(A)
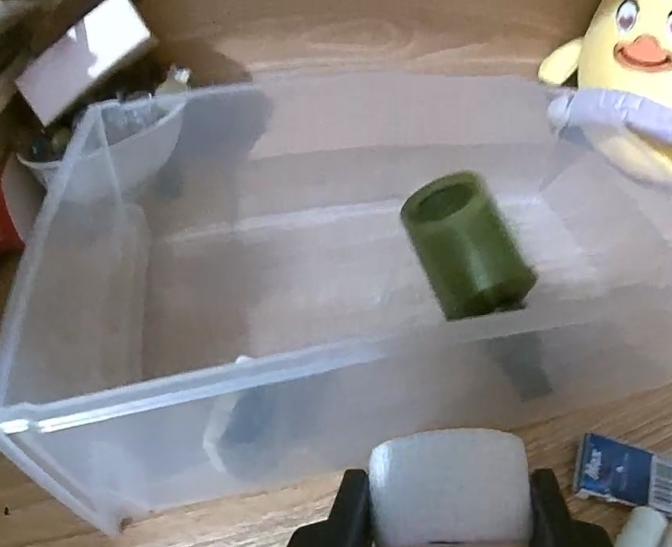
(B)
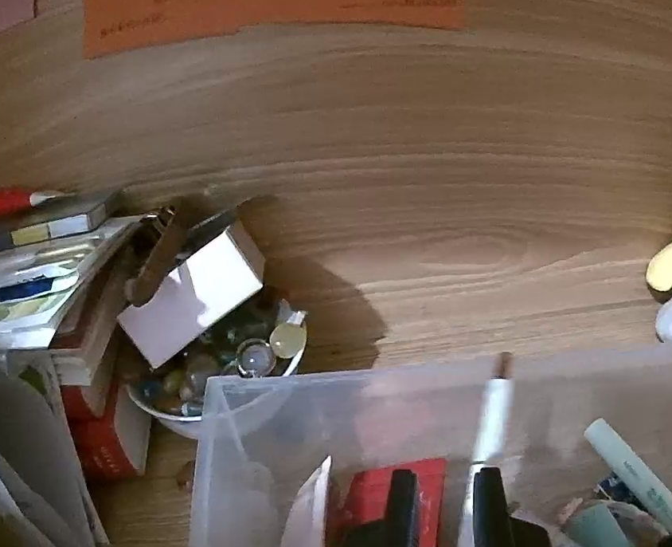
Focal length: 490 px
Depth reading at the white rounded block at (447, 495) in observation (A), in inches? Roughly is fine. 4 inches
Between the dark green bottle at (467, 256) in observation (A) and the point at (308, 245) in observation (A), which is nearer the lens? The dark green bottle at (467, 256) in observation (A)
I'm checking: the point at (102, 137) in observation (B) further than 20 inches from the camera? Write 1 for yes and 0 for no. 0
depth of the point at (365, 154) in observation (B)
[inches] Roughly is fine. 11 inches
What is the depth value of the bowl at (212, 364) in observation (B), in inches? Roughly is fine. 10 inches
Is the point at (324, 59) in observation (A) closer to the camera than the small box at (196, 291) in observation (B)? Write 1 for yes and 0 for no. 0
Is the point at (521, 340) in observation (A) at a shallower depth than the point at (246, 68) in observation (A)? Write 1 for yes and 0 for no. 1
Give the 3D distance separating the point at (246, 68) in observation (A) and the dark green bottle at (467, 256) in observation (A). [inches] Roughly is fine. 9 inches
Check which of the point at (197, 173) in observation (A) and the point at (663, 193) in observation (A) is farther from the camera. The point at (197, 173) in observation (A)
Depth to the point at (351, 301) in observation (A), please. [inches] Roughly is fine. 9 inches
